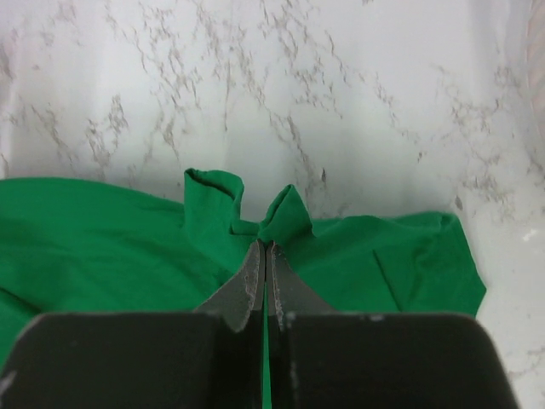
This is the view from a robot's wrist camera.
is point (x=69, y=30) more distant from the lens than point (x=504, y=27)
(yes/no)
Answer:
Yes
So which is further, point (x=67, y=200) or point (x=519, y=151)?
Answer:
Point (x=67, y=200)
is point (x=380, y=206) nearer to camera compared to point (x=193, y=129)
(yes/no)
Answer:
Yes
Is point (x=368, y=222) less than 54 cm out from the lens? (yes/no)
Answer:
Yes
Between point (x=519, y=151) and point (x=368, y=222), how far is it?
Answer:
17.6 cm
